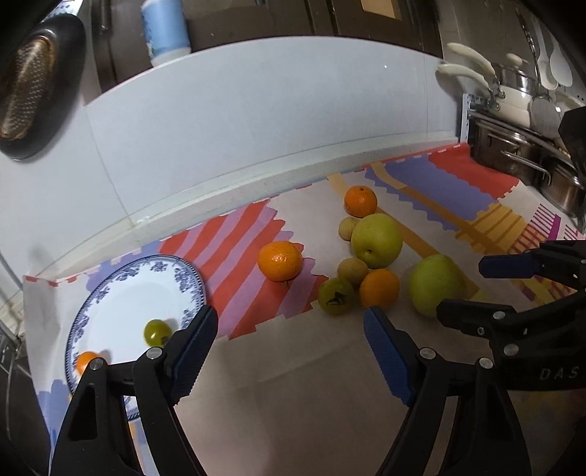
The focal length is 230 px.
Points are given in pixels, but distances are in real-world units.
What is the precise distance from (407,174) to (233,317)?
0.348m

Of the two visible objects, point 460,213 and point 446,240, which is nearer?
point 446,240

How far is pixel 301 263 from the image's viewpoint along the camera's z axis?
20.7 centimetres

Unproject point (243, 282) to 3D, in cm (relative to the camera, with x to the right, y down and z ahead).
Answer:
(-4.7, 3.3, 21.7)

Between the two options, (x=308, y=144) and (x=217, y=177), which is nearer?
(x=217, y=177)

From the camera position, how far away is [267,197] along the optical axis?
0.324m

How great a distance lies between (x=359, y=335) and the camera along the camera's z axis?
0.513 ft

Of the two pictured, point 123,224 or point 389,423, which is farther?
point 123,224

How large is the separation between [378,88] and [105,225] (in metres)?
0.495

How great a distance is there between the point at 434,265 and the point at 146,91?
1.166 feet

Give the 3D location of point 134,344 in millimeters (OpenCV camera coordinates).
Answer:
(-154, 94, 169)

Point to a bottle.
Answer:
(164, 29)

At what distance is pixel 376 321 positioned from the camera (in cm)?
9.5

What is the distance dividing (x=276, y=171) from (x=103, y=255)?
0.304 metres

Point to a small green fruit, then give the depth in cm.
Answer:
(157, 331), 15.7 cm

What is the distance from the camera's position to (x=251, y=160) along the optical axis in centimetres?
30.0

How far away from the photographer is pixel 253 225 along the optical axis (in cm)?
28.8

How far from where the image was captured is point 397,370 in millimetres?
68

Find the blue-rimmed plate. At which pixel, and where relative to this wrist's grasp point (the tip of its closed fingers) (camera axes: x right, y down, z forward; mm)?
[171, 273], offset (-135, -7, 101)

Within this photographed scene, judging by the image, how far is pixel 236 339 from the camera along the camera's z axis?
17.0 centimetres
